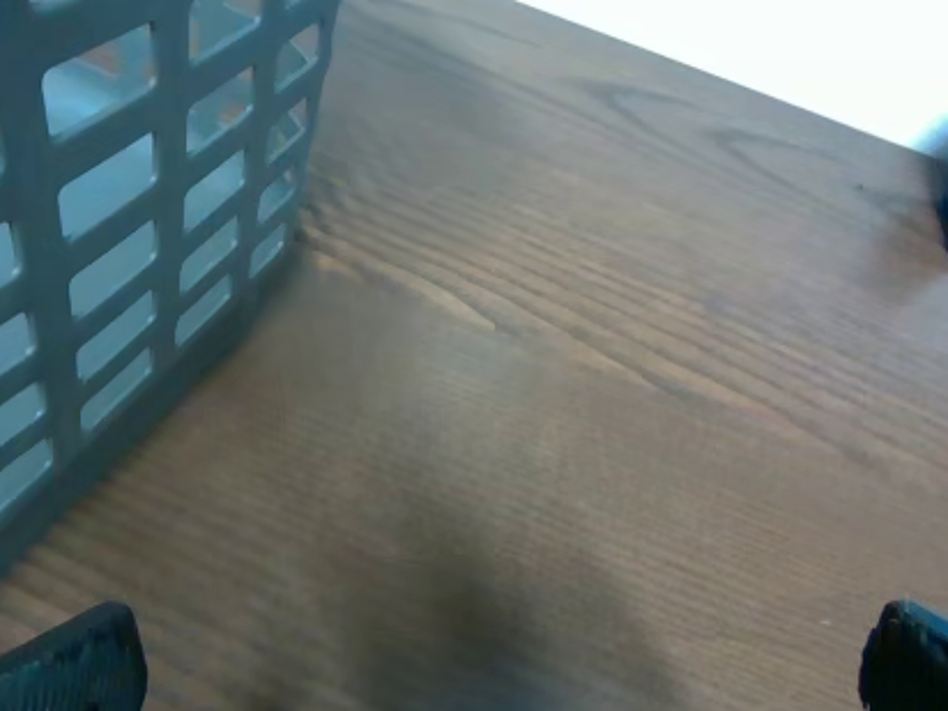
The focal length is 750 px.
In end-effector terms, how much left/right and up/down until the tool tip points at the basket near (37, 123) in centimetres? -> 7.4 cm to the left / 5.7 cm up.
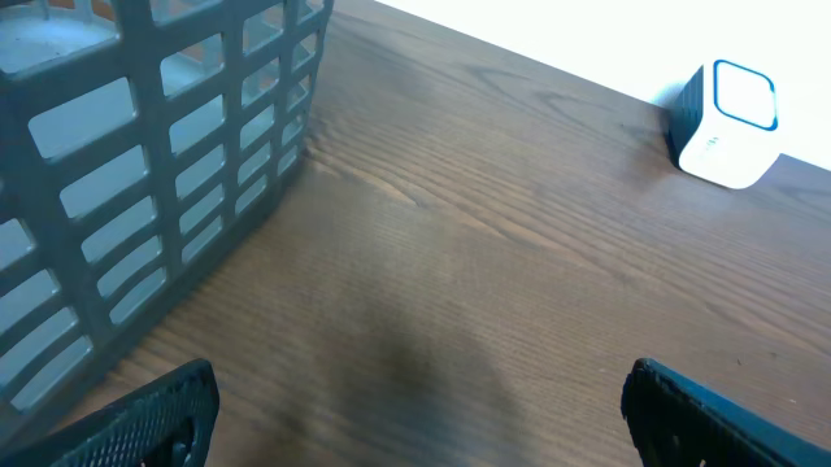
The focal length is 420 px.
In end-effector terms, how much left/right and up/down until the tool tip points at the basket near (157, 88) in centimetres? -> 7.4 cm to the left / 5.7 cm up.
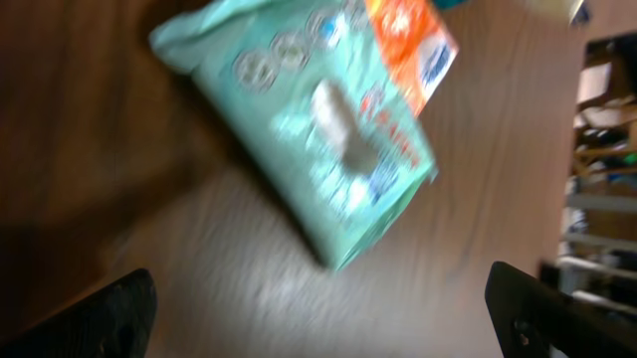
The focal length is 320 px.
In end-effector terms, how much left/right and up/down until the tool tip points at the snack bag near (282, 58) in centimetres? -> 1.3 cm to the left / 6.2 cm up.
